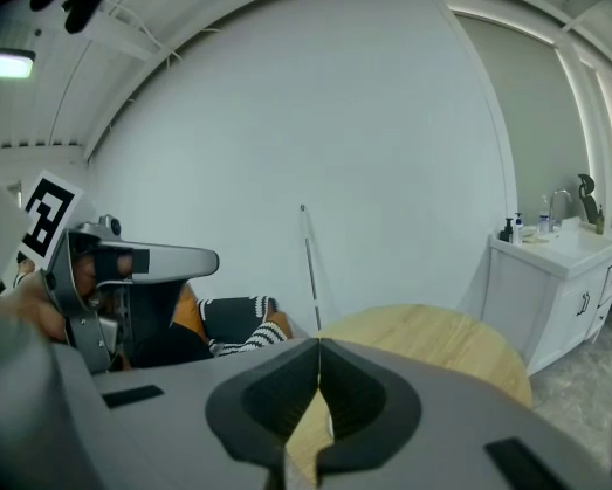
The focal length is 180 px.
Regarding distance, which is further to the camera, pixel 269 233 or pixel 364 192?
pixel 269 233

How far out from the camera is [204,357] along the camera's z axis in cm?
83.9

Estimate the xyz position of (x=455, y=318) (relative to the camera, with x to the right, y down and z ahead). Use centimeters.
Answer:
(42.6, 21.1, 38.1)

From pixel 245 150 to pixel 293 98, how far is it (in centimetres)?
36.6

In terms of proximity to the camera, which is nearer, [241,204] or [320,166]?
[320,166]

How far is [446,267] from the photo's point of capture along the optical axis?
76.8cm

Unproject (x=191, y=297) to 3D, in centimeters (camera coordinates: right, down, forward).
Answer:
(-82.7, 36.5, 114.6)

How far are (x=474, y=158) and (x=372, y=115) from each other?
55.3 cm

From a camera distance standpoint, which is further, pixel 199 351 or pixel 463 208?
pixel 199 351

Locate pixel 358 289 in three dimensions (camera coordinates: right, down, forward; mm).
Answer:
(286, 244, 922)

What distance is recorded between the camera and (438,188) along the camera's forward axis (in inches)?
27.55

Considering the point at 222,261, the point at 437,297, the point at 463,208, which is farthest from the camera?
the point at 222,261

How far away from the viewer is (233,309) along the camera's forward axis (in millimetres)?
1067

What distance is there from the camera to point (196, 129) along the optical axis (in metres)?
0.946

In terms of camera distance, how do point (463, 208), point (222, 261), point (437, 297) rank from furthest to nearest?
point (222, 261) → point (437, 297) → point (463, 208)

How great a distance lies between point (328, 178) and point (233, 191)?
533 mm

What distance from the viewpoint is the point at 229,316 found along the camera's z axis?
106.9 centimetres

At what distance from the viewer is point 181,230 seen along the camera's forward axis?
113.2 cm

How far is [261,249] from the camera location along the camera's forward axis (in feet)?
3.293

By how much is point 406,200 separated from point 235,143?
3.118 ft

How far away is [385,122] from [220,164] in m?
0.902

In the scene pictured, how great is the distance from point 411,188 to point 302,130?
1.966 feet

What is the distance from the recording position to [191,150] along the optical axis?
98.8 cm
